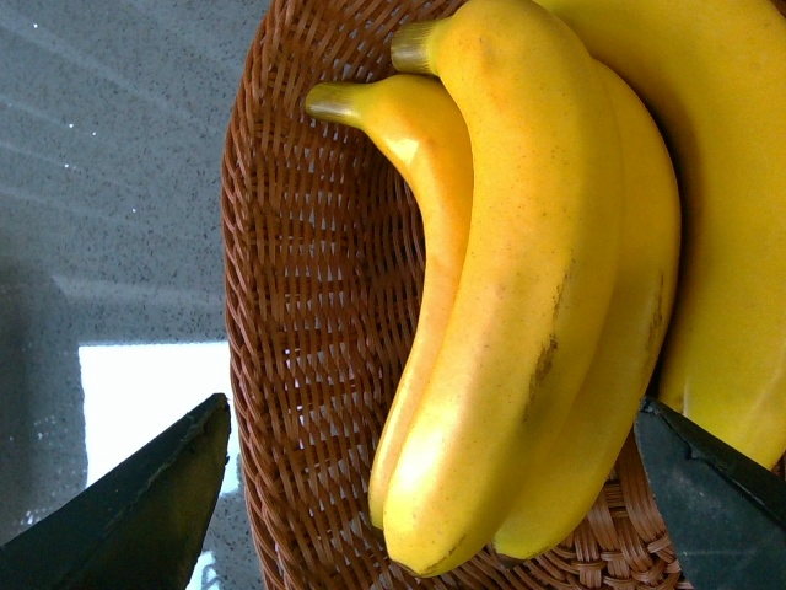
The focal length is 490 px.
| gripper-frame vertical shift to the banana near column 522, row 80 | Up: 5.6 cm. |
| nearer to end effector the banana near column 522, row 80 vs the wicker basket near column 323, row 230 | The banana. |
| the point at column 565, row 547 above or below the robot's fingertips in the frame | Below. |
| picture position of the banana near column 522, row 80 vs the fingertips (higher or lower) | Higher. |
